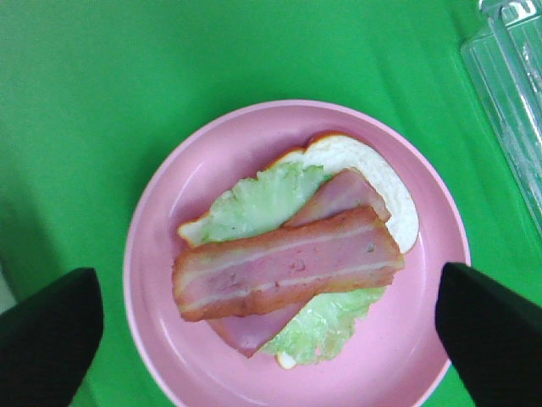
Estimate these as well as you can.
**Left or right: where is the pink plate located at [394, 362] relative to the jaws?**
That's right.

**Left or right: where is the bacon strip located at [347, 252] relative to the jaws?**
That's right.

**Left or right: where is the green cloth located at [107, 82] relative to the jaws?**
That's left.

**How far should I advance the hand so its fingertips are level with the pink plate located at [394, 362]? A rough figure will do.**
11 centimeters from the fingertips.

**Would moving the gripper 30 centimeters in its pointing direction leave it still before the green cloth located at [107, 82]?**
no

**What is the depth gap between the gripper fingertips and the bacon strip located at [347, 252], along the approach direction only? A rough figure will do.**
Roughly 12 centimeters.

